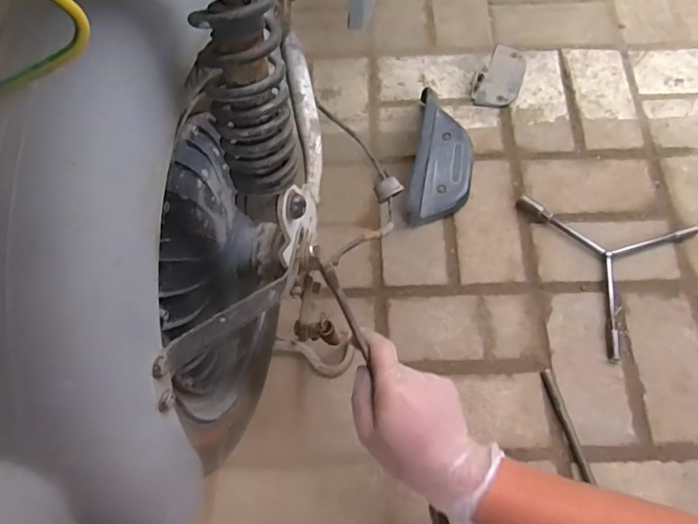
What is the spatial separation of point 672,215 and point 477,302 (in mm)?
298

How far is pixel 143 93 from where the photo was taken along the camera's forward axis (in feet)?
0.710

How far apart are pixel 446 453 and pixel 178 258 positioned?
0.235 m

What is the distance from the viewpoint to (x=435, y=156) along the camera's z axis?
2.153ft

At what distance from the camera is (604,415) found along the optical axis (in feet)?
1.788

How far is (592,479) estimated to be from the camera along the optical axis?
20.33 inches

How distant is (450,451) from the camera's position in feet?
1.158

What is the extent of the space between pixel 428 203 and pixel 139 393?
474 mm

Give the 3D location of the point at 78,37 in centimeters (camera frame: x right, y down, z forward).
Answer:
(-7.9, -6.6, 14.1)

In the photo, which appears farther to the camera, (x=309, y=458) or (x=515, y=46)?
(x=515, y=46)

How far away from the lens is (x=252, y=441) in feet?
1.821

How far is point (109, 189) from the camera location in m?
0.205

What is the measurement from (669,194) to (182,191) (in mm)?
644

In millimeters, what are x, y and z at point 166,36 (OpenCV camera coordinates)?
(-87, -108, 230)

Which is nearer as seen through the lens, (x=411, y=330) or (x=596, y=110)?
(x=411, y=330)

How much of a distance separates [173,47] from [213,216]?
0.415ft

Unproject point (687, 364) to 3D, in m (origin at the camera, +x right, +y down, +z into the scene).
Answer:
(0.404, 0.122, 0.557)

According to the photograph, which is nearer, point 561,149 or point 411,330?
point 411,330

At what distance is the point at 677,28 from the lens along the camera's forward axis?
0.729 metres

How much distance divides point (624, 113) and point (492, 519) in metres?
0.609

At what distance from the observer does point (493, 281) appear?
24.00 inches

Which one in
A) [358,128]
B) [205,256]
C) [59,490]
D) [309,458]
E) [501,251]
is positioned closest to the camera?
[59,490]

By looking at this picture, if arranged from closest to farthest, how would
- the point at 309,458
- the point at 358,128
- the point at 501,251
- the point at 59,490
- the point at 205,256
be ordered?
the point at 59,490 → the point at 205,256 → the point at 309,458 → the point at 501,251 → the point at 358,128
